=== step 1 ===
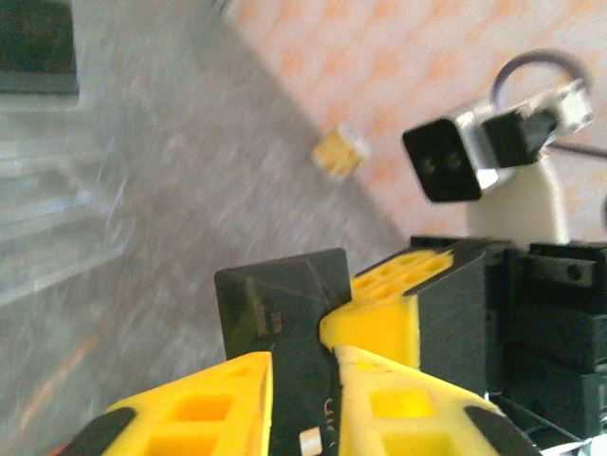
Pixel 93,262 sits 24.7 cm from the camera.
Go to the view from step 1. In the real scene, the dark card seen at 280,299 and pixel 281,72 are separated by 69.3 cm, point to point.
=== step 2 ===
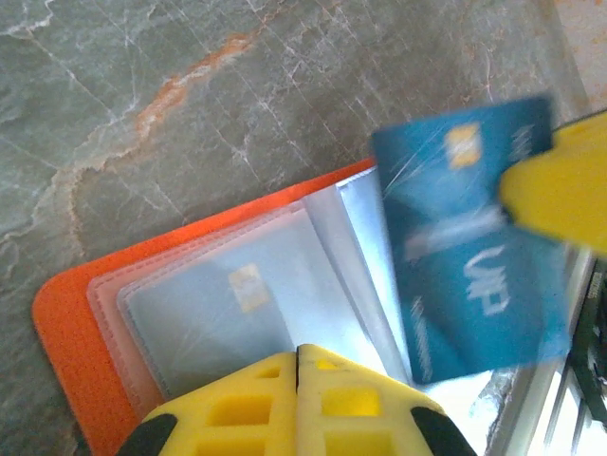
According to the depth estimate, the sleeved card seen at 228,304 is 9.5 cm from the camera.
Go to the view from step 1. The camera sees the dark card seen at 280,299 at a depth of 13.9 cm.
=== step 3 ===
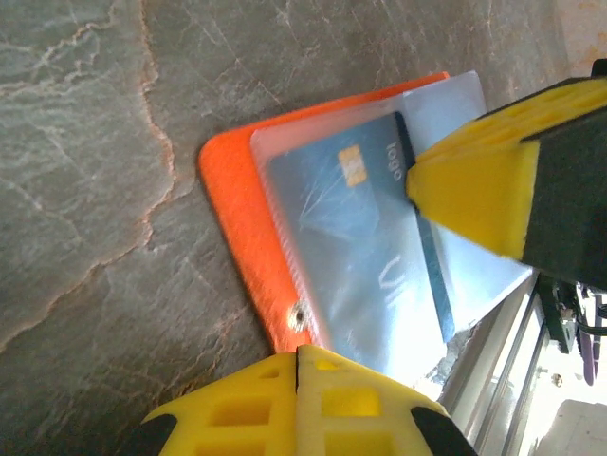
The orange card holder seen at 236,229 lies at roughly 9.1 cm from the camera.
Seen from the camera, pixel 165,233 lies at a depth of 8.1 cm.
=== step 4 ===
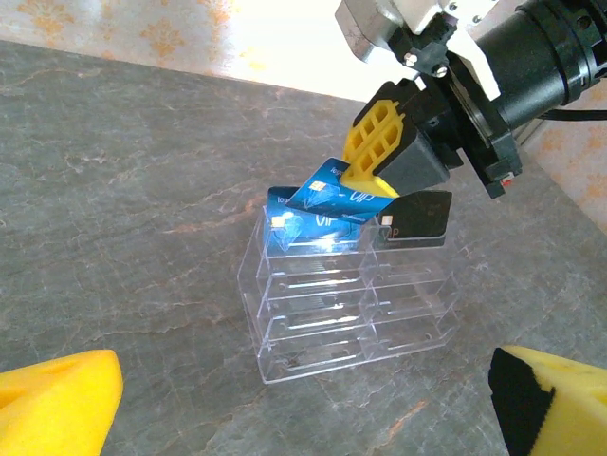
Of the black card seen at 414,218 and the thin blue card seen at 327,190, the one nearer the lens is the thin blue card.
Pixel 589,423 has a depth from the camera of 6.2 cm.
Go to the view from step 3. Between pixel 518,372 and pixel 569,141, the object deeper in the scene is pixel 518,372.
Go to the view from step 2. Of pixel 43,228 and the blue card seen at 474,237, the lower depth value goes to pixel 43,228.
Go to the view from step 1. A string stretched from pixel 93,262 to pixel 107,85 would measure 20.7 cm.
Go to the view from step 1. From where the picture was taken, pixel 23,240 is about 22.4 cm away.
